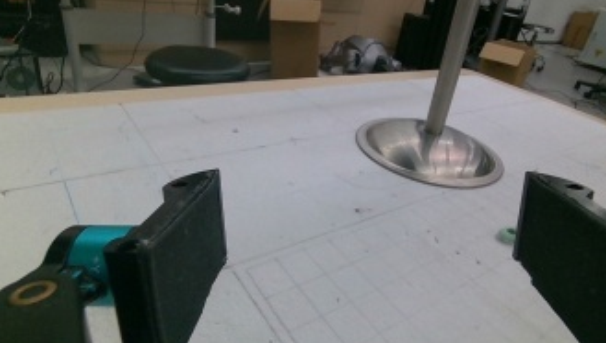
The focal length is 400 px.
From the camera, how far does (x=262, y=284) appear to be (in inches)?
8.81

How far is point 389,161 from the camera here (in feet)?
1.19

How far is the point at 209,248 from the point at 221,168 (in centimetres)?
24.4

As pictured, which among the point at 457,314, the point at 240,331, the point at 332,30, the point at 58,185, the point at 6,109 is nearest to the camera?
the point at 240,331

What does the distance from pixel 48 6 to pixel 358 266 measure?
2530 millimetres

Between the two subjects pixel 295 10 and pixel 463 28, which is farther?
pixel 295 10

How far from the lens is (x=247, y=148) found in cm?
36.4

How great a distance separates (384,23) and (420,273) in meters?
3.25

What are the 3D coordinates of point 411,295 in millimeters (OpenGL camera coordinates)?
(63, -72, -226)

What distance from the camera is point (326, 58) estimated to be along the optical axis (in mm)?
2837

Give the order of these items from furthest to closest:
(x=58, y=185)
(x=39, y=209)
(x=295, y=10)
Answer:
(x=295, y=10)
(x=58, y=185)
(x=39, y=209)

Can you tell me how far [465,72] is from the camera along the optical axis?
2.358 ft

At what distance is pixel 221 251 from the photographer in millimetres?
95

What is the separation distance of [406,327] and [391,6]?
3315 mm

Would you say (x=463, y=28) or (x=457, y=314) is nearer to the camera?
(x=457, y=314)

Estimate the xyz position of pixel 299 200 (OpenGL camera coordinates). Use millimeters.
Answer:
(-2, -21, -300)

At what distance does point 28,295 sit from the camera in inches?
2.38

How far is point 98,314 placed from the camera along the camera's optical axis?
7.82 inches

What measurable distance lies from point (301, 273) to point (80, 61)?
6.325 ft

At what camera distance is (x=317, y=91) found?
1.710 feet

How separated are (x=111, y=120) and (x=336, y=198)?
0.743ft

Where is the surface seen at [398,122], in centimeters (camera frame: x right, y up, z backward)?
(10.8, 5.5, -44.3)

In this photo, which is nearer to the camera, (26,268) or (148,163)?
(26,268)
